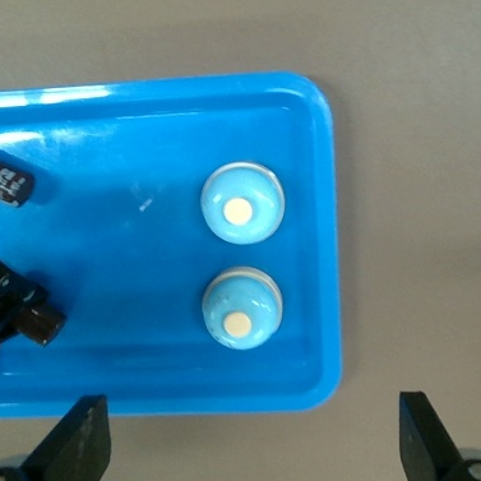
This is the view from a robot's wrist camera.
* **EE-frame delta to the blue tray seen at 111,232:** 13.0cm to the left, 2.4cm up and 24.5cm forward.
